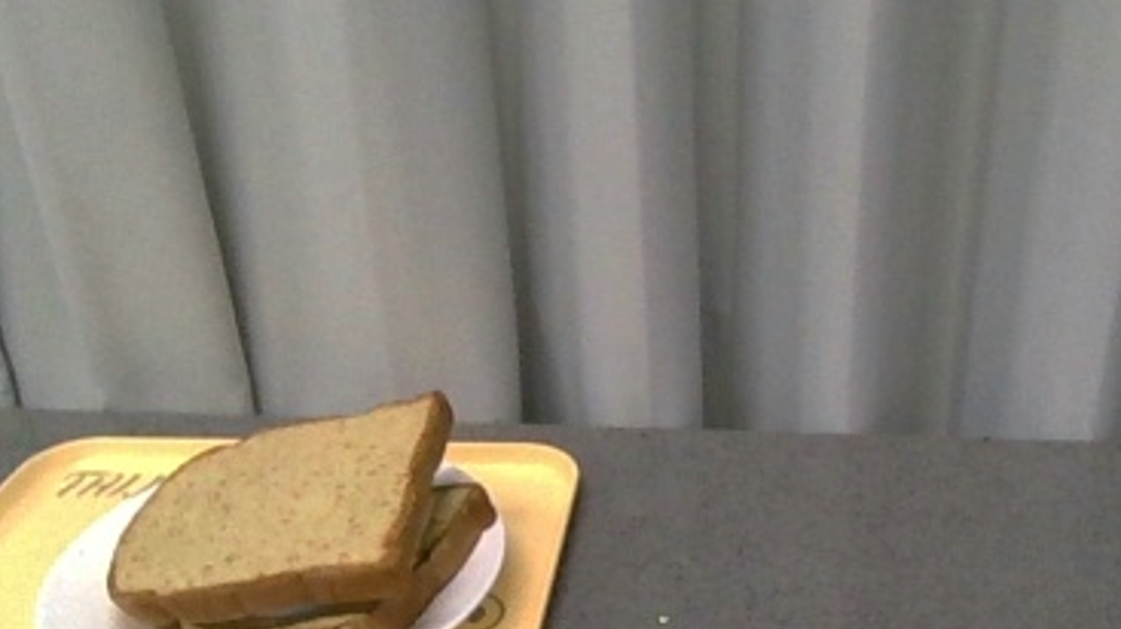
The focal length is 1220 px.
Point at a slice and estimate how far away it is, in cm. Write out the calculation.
Pixel: (291, 517)
Edge pixels: (114, 561), (428, 494)
Span in the image = √((428 − 114)² + (561 − 494)²) = 321 px
Physical span ≈ 14.3 cm
Depth = focal length × physical span / span in the image = 1220 × 14.3 / 321 = 54.3 cm
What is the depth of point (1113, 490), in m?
0.673
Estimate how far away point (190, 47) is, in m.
0.649
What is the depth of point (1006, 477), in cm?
68.7
